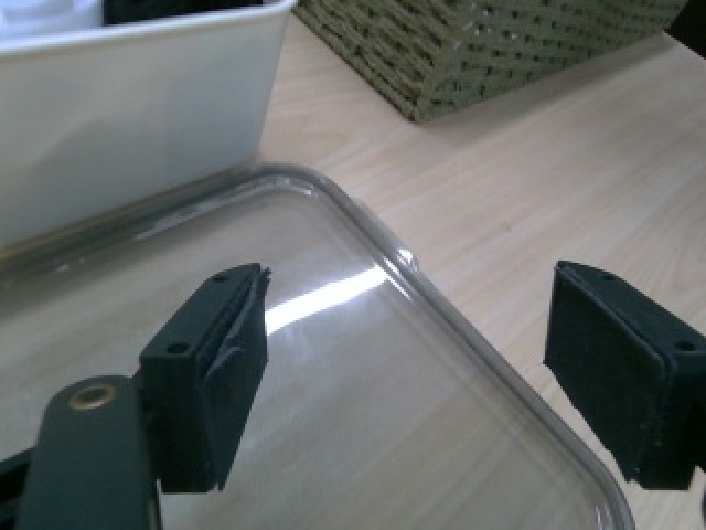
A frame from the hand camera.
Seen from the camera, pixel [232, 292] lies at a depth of 3.5 in.
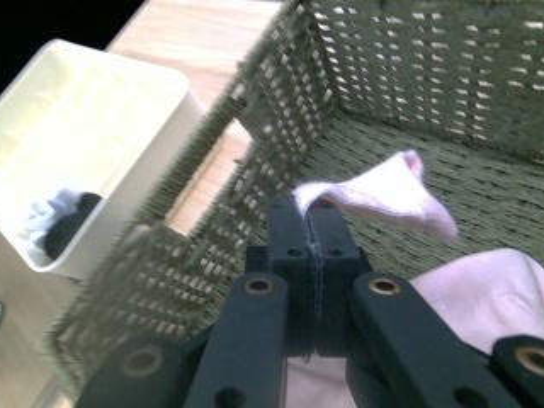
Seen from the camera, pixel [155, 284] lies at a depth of 9.0 in.
